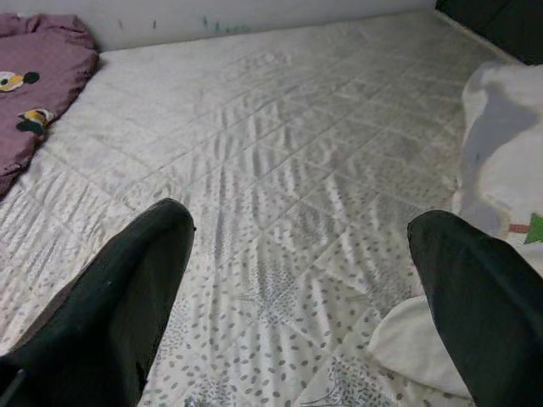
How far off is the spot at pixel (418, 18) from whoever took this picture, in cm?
114.2
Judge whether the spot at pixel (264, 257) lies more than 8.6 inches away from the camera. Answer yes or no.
yes
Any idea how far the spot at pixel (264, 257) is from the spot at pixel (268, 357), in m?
0.145
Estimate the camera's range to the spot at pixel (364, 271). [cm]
47.5
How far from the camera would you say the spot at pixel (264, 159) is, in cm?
68.3
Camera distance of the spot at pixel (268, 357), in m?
0.404
